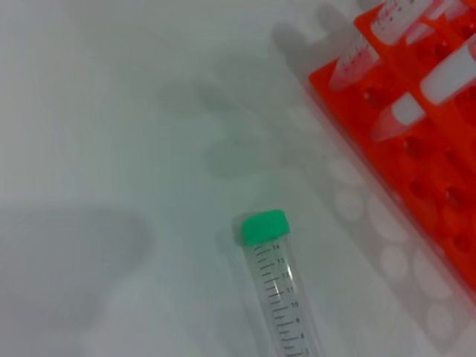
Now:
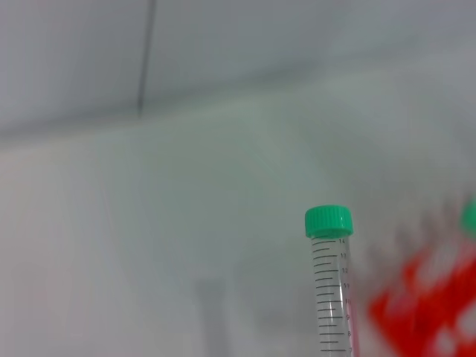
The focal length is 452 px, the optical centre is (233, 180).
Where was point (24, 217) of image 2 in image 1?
out of view
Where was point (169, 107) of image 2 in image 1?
out of view
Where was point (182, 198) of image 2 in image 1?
out of view
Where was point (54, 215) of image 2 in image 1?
out of view
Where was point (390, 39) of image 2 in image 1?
out of view
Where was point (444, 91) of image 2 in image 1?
out of view
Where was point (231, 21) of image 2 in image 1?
out of view
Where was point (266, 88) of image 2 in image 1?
out of view
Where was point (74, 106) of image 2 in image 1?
out of view
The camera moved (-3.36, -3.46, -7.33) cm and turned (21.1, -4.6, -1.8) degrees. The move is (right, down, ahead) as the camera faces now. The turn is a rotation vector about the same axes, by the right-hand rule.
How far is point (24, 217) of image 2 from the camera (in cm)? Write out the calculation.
Same point in image 1: out of view, so can't triangulate
Estimated depth ≈ 27.3 cm
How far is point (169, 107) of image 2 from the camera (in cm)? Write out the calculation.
Same point in image 1: out of view, so can't triangulate
Estimated depth ≈ 37.4 cm
